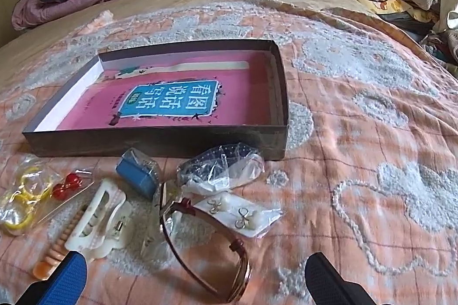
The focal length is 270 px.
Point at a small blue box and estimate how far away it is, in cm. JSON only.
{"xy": [137, 175], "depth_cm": 21.7}
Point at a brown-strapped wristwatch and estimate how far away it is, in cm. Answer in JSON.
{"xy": [215, 256], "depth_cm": 19.8}
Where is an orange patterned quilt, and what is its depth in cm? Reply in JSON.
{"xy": [395, 121], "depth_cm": 25.4}
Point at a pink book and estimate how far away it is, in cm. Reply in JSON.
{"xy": [163, 103], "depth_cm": 32.6}
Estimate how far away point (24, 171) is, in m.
0.245
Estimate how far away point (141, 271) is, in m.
0.198
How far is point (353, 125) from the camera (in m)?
0.257
